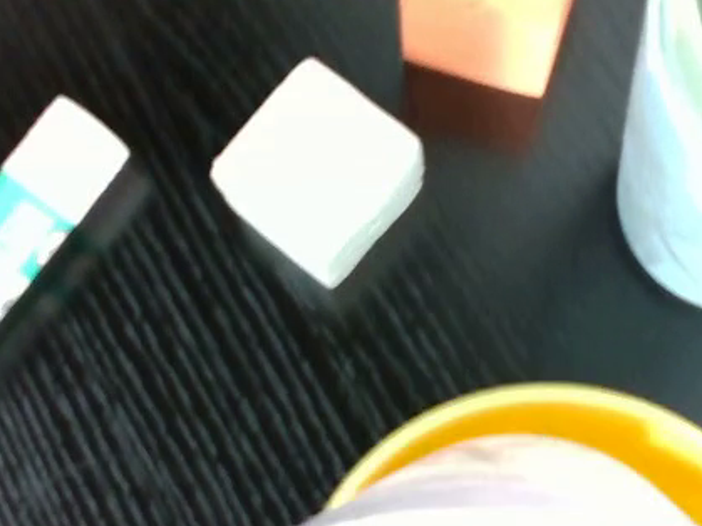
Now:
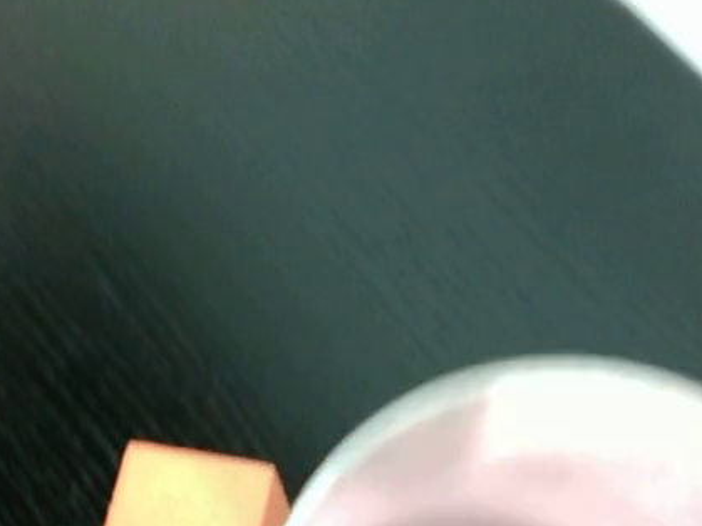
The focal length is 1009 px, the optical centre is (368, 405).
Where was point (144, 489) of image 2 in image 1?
out of view
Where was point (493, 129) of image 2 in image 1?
out of view
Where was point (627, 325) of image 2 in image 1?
out of view
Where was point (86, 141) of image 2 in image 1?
out of view
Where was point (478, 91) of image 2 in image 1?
out of view
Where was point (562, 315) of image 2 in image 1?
out of view
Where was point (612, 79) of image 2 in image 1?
out of view
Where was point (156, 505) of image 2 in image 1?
out of view
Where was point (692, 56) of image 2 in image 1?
out of view
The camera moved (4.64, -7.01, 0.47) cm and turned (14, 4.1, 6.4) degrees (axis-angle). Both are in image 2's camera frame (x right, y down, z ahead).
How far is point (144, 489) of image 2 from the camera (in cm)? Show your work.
Same point in image 1: out of view, so can't triangulate
Estimated depth ≈ 23.5 cm
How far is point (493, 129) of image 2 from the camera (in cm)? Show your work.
Same point in image 1: out of view, so can't triangulate
Estimated depth ≈ 32.2 cm
